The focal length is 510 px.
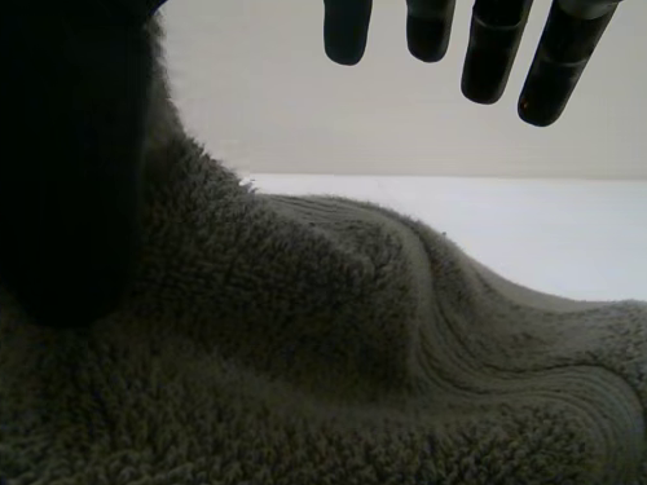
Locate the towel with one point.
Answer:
[308,386]

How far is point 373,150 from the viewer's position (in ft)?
2.168

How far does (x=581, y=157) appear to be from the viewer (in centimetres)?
66.7

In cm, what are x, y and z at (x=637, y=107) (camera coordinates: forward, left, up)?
(65.9, -41.2, 17.7)

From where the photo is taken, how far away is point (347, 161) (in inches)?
26.21

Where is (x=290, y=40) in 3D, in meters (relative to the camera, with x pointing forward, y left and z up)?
(0.618, 0.040, 0.246)

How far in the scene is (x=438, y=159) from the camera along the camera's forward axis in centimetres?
66.5

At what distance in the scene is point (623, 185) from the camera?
25.66 inches

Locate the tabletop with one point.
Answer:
[566, 230]

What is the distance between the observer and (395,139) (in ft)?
2.151

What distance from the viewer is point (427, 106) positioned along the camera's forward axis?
64.6 centimetres

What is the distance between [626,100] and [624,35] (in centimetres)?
8.1

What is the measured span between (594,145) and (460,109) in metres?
0.189

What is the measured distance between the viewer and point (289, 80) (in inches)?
24.83

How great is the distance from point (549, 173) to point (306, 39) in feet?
1.178
